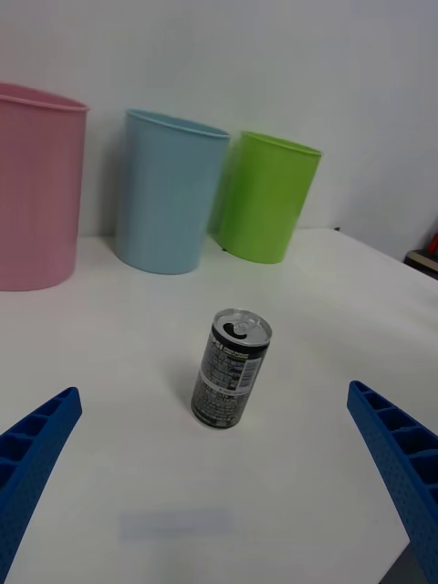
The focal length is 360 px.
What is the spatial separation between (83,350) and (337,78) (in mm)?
769

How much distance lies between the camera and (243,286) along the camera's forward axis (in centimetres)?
60.8

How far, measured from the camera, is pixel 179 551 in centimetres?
23.6

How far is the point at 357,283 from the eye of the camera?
740mm

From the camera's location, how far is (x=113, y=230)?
670 millimetres

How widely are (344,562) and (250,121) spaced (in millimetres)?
704

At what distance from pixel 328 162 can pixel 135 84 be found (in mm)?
535

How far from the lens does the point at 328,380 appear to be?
43.4cm

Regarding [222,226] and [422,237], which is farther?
[422,237]

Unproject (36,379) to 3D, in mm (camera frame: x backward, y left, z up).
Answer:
(-339, 172, -81)

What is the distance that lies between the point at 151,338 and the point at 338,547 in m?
0.276

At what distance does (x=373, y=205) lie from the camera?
3.722 ft

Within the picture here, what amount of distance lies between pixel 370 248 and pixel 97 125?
76.4 centimetres

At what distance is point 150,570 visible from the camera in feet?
0.729

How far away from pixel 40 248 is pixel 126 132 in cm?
20.7

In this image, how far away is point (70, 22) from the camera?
47.1 cm

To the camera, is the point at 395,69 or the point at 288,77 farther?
the point at 395,69

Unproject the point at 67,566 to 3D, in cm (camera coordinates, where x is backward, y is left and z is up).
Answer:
(-21.6, 9.1, -16.5)

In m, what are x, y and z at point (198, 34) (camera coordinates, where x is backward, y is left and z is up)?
(-0.567, 0.031, 0.415)

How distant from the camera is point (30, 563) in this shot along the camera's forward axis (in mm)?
213

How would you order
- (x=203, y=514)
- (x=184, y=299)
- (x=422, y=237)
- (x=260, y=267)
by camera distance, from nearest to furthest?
(x=203, y=514) → (x=184, y=299) → (x=260, y=267) → (x=422, y=237)

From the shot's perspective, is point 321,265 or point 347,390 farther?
point 321,265

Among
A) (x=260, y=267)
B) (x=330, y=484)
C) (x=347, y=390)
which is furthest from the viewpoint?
(x=260, y=267)
